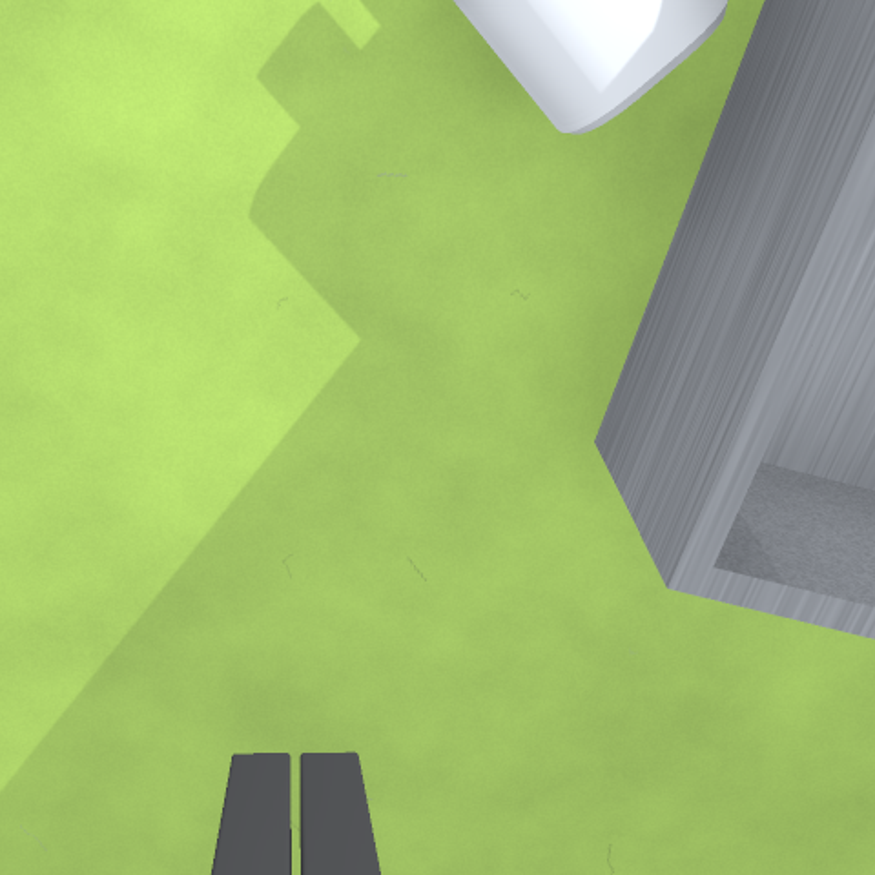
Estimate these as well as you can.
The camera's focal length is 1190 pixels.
### Where is the spot at (724, 128) vertically relative to where my hand is pointing, in the wrist camera image in inches?
I'd say 1.8 inches up.

### find the forward offset of the spot at (724, 128) from the fingertips along the gripper's axis
In inches, please.
Around 7.3 inches to go.

### What is the lateral distance, with direction, from the gripper tips to the spot at (724, 128) in inches?
3.9 inches right, approximately.

